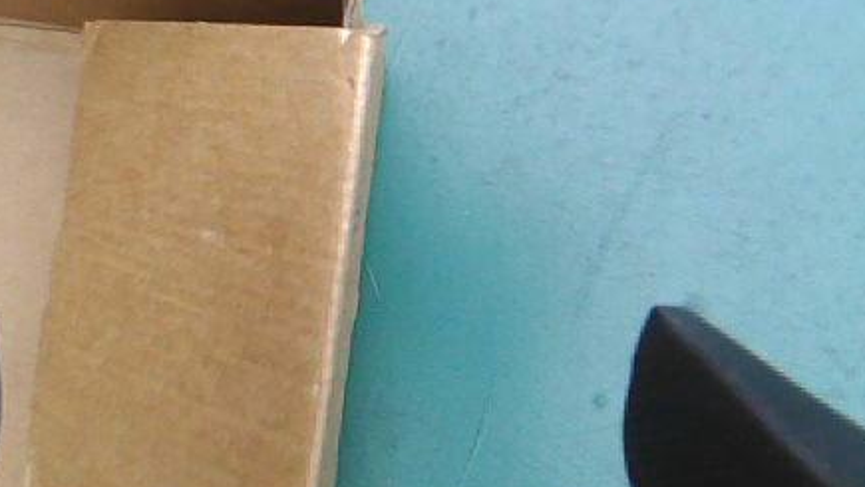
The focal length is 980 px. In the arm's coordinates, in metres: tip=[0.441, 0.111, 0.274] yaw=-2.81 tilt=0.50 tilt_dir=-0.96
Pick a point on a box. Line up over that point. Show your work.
Box: at (100, 128)
Going straight down, the gripper lands at: (391, 284)
Offset right in the picture ≈ -0.069 m
Offset up in the picture ≈ 0.041 m
Picture right, in the arm's axes = (cos(yaw), sin(yaw)) = (cos(-2.81), sin(-2.81)) = (-0.946, -0.326)
Picture up, in the arm's axes = (-sin(yaw), cos(yaw)) = (0.326, -0.946)
Move = offset right × picture right + offset up × picture up = -0.069 × (-0.946, -0.326) + 0.041 × (0.326, -0.946) = (0.079, -0.016) m
Target = tip + move = (0.441, 0.111) + (0.079, -0.016) = (0.520, 0.095) m
Length of the move = √(0.079² + (-0.016)²) = 0.081 m
Lined up already (within 0.02 m)? 0.081 ≥ 0.02, so no
